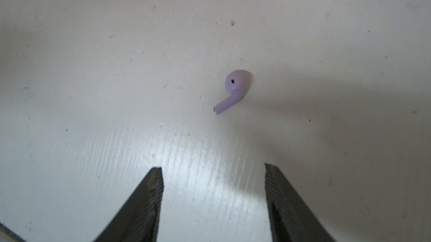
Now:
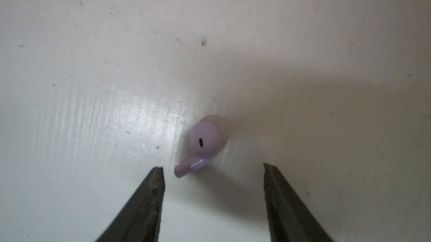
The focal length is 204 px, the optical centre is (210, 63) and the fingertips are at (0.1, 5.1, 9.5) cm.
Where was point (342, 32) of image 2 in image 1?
[321, 9]
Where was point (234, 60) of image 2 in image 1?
[253, 32]
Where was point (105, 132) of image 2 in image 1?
[164, 89]
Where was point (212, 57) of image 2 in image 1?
[238, 32]
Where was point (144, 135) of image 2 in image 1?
[192, 88]
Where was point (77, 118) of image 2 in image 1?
[146, 81]
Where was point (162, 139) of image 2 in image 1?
[204, 90]
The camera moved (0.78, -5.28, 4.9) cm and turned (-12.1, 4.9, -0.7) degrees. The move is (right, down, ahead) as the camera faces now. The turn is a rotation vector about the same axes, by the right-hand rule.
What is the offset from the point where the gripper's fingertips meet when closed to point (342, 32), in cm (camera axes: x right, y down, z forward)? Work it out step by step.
Same point in image 1: (321, 9)
Lens distortion: small
Corrected for the turn = (321, 9) rotated by (12.1, -4.9, 0.7) degrees = (308, -36)
Parallax in y = -36 − 32 = -68 px
Pixels from centre = -36 − 63 = -99 px
Depth = (focal length × move down − pixels from centre × move ahead) / parallax = (204 × (-5.28) − (-99) × 4.9) / (-68) = (-1077.12 − (-485.1)) / (-68) = -592.02 / (-68) = 8.7 cm
Right of the camera = (x − centre x) × depth / focal length = (342 − 210) × 8.7 / 204 = 5.6 cm
Down from the camera = (y − centre y) × depth / focal length = (32 − 63) × 8.7 / 204 = -1.3 cm
Offset = (right, down, depth) − fingertips = (5.6, -1.3, 8.7) − (0.1, 5.1, 9.5) = (5.5, -6.4, -0.8) cm
Between the fingers? no
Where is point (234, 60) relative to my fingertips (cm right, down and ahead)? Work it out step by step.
Same point in image 1: (253, 32)
Lens distortion: small
Corrected for the turn = (253, 32) rotated by (12.1, -4.9, 0.7) degrees = (238, -13)
Parallax in y = -13 − 60 = -73 px
Pixels from centre = -13 − 63 = -76 px
Depth = (focal length × move down − pixels from centre × move ahead) / parallax = (204 × (-5.28) − (-76) × 4.9) / (-73) = (-1077.12 − (-372.4)) / (-73) = -704.72 / (-73) = 9.7 cm
Right of the camera = (x − centre x) × depth / focal length = (234 − 210) × 9.7 / 204 = 1.1 cm
Down from the camera = (y − centre y) × depth / focal length = (60 − 63) × 9.7 / 204 = -0.1 cm
Offset = (right, down, depth) − fingertips = (1.1, -0.1, 9.7) − (0.1, 5.1, 9.5) = (1.0, -5.2, 0.2) cm
Between the fingers? no
